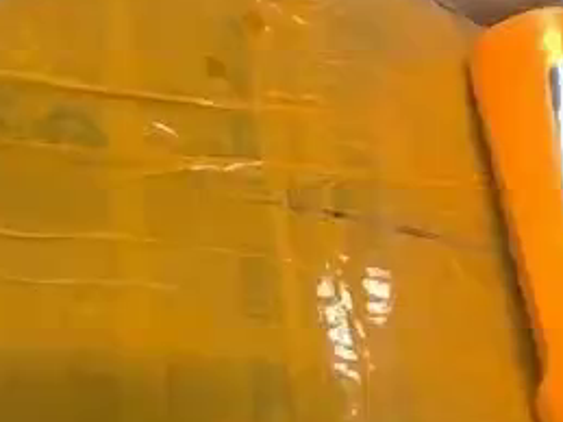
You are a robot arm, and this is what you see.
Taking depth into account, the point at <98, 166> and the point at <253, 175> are 7.1 cm apart.
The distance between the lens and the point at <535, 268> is 47.0 cm.
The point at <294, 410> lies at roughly 34.7 cm from the camera.
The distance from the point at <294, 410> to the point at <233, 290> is 4.9 cm.
